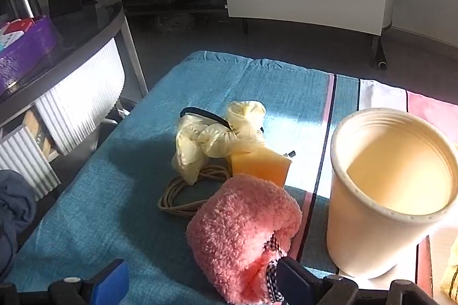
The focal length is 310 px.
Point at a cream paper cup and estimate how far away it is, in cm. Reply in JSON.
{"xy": [387, 188], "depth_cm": 19.0}
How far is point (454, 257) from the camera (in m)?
0.170
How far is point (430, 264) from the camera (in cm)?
19.6
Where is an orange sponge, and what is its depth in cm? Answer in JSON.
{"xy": [260, 163], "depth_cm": 24.3}
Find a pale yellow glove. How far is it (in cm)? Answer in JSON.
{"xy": [220, 138], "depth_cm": 24.7}
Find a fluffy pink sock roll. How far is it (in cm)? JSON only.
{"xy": [241, 234], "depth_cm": 18.5}
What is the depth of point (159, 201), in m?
0.270
